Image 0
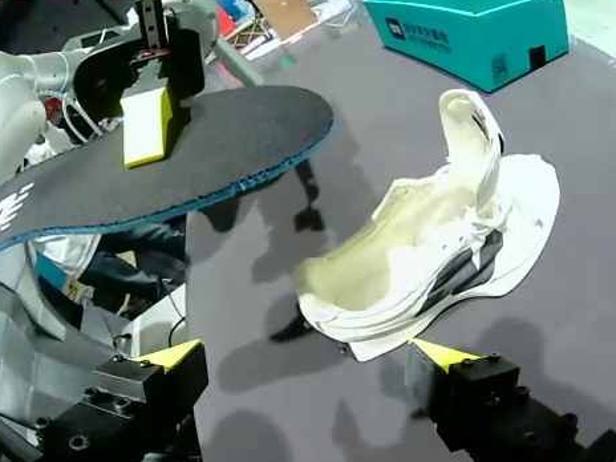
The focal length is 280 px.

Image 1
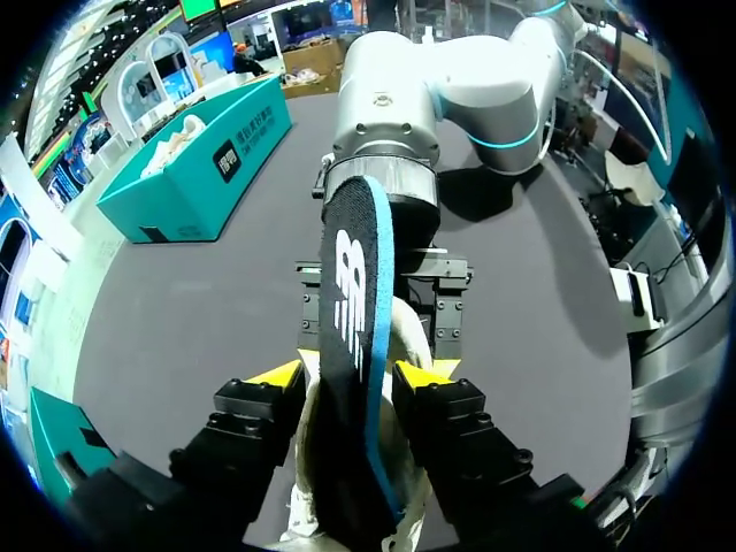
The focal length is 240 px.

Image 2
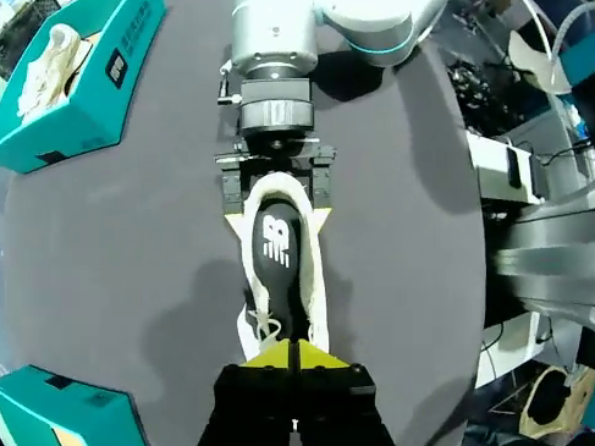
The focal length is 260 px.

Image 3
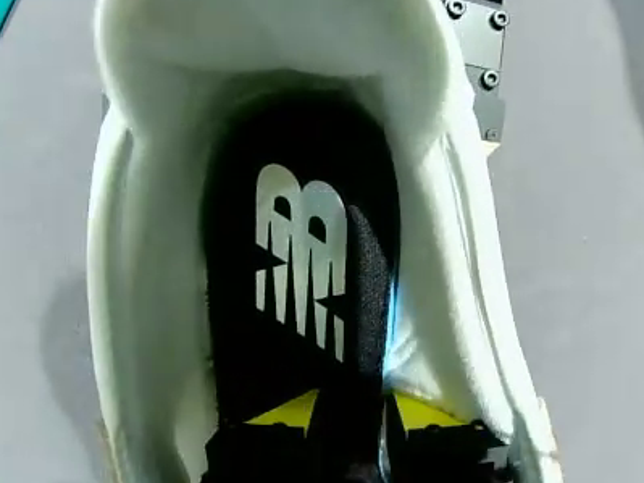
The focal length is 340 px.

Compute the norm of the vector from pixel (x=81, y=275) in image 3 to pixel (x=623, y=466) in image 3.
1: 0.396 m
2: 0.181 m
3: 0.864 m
1
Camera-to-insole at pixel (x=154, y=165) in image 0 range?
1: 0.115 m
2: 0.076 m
1
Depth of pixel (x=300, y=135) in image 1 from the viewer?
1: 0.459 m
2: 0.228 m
1
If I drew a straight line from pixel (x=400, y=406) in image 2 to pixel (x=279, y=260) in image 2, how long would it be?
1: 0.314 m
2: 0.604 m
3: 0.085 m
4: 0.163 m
1
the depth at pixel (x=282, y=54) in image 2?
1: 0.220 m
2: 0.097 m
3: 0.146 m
1
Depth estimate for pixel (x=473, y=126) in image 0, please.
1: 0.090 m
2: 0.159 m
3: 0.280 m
2
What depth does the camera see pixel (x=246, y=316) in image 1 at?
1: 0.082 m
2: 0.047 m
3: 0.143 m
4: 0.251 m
4
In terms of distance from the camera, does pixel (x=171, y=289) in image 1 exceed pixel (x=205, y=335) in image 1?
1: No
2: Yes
2
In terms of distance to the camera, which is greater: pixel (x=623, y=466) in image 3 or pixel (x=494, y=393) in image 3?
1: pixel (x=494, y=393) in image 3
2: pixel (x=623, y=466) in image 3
2
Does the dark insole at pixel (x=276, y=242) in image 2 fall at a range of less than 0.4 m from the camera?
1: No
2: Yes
2
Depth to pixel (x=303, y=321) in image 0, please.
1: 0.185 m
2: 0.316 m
2
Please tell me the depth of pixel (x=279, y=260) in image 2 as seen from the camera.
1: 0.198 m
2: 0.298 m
2
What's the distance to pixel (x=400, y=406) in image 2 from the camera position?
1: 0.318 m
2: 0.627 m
1
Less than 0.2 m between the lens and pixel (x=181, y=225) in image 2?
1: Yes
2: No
2
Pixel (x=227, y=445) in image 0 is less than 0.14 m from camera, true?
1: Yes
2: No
2
